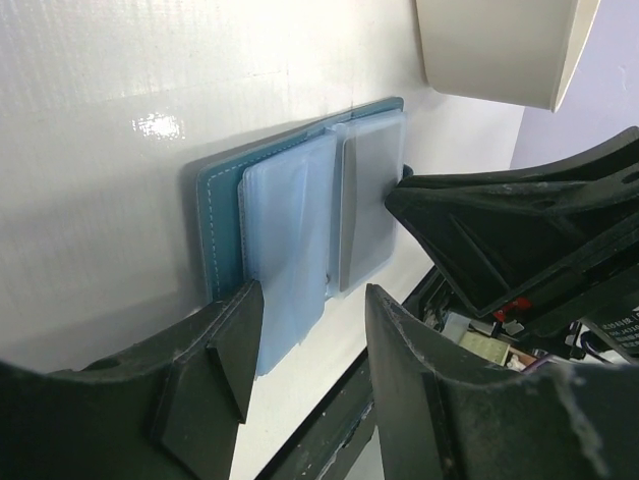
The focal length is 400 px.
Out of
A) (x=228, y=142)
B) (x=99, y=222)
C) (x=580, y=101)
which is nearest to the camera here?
(x=99, y=222)

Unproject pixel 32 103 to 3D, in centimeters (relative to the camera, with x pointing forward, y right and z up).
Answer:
(8.9, -6.4, 3.0)

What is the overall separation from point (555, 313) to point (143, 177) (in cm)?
18.3

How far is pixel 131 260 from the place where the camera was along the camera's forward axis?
0.120 meters

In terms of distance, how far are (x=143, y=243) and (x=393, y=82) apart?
16.7cm

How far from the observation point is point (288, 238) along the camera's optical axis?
166 mm

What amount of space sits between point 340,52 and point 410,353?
5.67 inches

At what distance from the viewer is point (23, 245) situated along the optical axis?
3.75 inches

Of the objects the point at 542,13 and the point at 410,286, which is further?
the point at 410,286

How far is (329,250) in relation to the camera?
0.204 m

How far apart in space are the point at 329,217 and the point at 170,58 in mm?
101

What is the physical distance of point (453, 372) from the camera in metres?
0.067

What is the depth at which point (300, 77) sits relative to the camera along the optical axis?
0.160 meters

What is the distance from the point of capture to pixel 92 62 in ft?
0.316

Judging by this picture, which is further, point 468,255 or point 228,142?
point 468,255

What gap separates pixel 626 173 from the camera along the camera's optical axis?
0.163 meters

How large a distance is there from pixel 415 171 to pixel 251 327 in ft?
0.693

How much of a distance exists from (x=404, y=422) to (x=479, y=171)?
0.459 m

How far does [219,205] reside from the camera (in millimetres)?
134

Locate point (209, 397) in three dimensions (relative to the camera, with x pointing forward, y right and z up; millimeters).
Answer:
(82, -23, -33)

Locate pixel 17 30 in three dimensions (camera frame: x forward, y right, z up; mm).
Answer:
(83, -62, 43)

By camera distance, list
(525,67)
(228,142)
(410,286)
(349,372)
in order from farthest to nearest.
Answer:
(410,286) > (349,372) > (525,67) > (228,142)

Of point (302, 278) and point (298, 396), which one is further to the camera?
point (298, 396)
